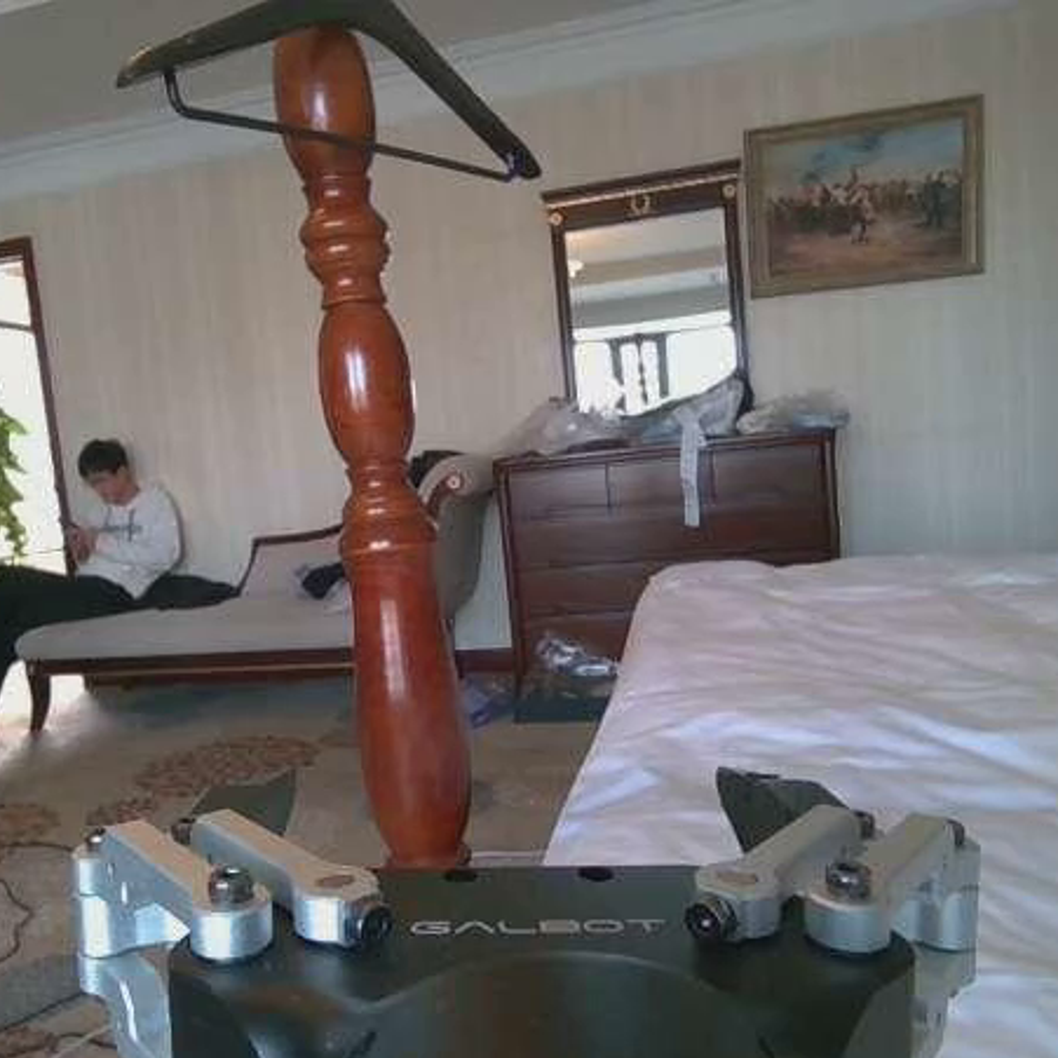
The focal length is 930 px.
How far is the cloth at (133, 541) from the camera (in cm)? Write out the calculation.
Real span ≈ 34.4 cm
Endpoints: (97, 541), (179, 541)
Span in the image = 179 - 97 = 82 px
Distance from the camera = focal length × real span / span in the image = 930 × 34.4 / 82 = 390.1 cm
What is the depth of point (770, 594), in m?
1.484
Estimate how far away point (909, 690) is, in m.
0.880
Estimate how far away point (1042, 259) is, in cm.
329.5
